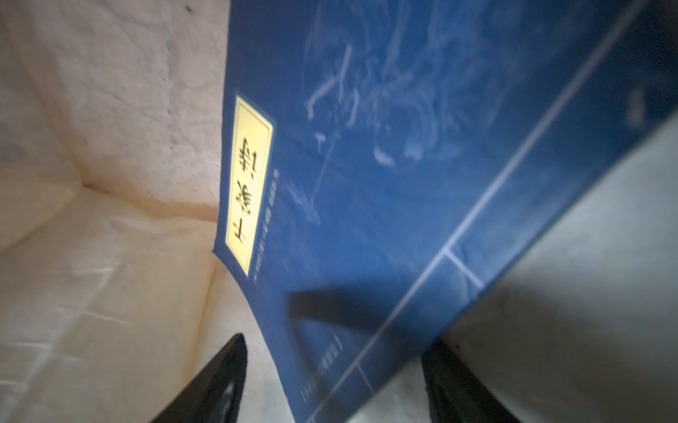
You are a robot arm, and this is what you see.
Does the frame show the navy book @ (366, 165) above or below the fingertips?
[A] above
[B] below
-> [A]
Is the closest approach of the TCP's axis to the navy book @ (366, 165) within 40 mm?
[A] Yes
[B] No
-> [B]
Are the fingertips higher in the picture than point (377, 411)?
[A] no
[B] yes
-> [B]
